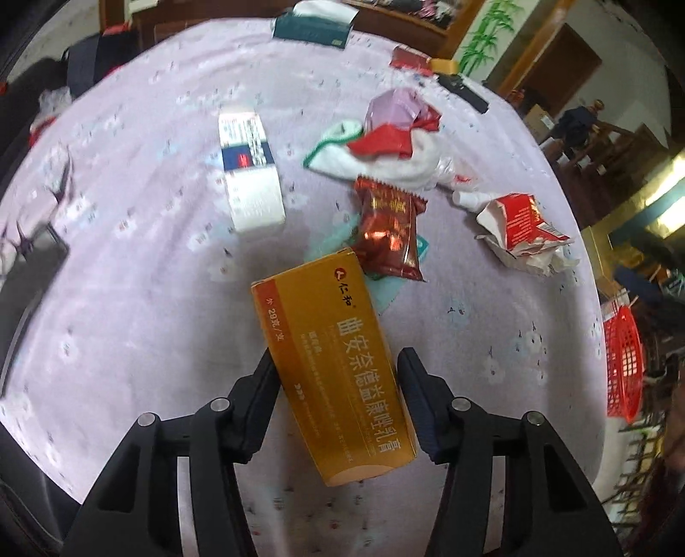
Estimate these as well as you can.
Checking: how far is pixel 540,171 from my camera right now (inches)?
13.8 inches

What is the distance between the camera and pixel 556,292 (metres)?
0.232 metres

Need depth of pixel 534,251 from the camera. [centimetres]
18.3 centimetres

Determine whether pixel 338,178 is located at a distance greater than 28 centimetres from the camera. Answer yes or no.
no

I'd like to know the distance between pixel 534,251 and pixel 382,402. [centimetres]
18.9 centimetres

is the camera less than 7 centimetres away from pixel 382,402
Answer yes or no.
no

